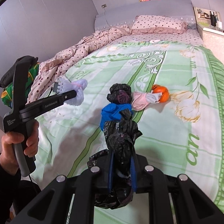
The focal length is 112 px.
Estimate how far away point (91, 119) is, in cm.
33.4
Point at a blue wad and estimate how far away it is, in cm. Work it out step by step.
Pixel: (113, 112)
Endpoints: (100, 119), (130, 104)
Size in pixels = √((130 − 100)² + (119 − 104)²) = 34 px
Actual size ≈ 8.8 cm
Depth = focal length × actual size ÷ size in pixels = 112 × 8.8 ÷ 34 = 29.0 cm
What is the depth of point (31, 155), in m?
0.16
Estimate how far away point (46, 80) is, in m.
0.78
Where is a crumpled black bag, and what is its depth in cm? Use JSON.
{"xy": [120, 136], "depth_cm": 11.5}
